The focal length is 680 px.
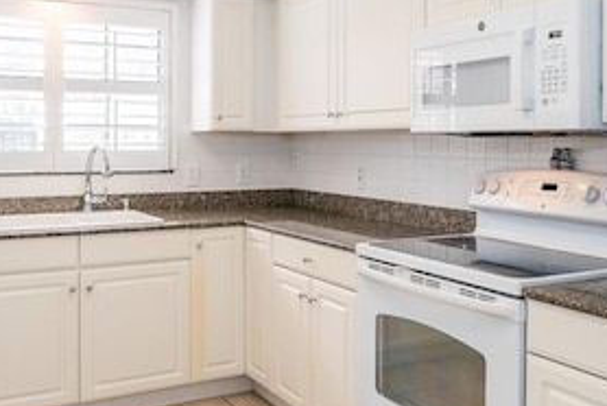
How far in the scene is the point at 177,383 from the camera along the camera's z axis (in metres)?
3.27

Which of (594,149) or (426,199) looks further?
(426,199)

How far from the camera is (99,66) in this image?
11.8 ft

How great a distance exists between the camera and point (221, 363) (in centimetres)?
336

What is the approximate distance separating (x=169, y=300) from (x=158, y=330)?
0.48ft

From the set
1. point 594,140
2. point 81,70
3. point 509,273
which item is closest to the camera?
point 509,273

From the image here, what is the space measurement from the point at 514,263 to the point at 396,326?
17.6 inches

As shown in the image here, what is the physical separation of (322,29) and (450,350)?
5.85ft

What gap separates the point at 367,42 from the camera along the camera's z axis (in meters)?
2.95

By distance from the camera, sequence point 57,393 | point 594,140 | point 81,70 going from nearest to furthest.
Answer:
point 594,140 → point 57,393 → point 81,70

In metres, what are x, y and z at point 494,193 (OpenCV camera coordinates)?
(0.70, -0.04, 2.58)

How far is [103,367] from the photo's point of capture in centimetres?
308

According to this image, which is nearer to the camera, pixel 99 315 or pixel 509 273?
pixel 509 273

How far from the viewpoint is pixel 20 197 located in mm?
3388

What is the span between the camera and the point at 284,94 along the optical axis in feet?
11.9

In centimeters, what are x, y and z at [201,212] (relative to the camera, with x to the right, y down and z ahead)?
(-56, 5, 373)

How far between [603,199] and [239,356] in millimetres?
1898

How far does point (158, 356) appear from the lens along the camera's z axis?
10.5ft

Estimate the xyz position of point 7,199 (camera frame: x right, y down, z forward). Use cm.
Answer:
(-149, -2, 336)

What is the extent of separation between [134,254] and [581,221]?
73.8 inches

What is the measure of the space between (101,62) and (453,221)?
2.02 metres

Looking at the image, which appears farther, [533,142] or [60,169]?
[60,169]

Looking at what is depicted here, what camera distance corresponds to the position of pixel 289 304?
3.03 meters
